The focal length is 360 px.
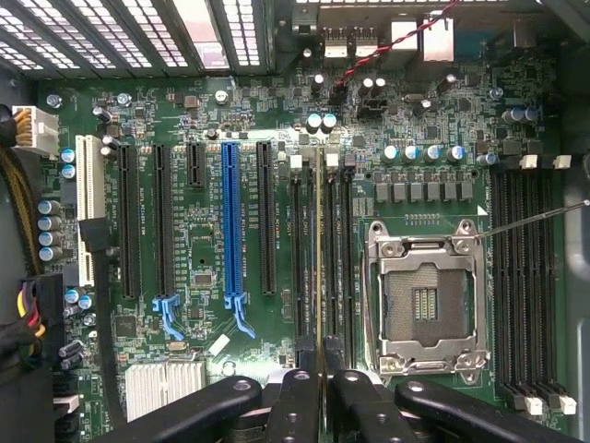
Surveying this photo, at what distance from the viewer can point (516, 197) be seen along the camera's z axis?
224 millimetres

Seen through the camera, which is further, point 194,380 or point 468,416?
point 194,380

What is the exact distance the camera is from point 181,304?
0.727 ft

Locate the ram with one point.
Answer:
(320,258)

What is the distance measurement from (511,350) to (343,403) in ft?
0.602

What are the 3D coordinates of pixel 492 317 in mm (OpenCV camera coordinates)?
(126, 58, 228)

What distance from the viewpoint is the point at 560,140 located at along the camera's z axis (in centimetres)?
23.1

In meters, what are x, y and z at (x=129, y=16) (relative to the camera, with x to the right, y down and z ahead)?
(-0.073, -0.093, 0.158)

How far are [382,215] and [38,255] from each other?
0.209 m

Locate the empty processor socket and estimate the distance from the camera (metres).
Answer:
[426,300], 0.224 metres

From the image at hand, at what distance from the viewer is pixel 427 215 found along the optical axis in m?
0.226

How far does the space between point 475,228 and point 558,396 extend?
108 mm

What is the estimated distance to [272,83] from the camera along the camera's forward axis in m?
0.224

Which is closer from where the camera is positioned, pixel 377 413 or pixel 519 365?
pixel 377 413

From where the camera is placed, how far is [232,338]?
222mm

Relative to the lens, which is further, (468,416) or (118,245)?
(118,245)

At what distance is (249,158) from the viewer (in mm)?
223

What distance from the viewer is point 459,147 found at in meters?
0.219

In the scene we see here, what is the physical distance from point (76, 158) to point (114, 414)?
0.153 m
